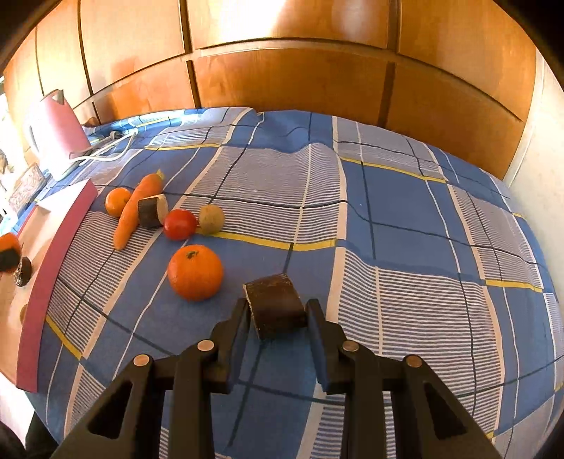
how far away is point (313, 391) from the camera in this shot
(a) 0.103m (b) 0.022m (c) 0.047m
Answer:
(a) 0.103m
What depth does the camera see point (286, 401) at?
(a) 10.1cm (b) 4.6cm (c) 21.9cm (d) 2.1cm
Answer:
(a) 10.1cm
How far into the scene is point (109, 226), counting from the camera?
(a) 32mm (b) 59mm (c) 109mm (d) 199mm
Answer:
(d) 199mm
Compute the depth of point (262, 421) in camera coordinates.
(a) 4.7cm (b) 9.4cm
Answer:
(b) 9.4cm
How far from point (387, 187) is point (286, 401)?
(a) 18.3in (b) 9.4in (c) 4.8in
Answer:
(b) 9.4in
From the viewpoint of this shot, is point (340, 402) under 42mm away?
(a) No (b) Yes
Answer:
(a) No
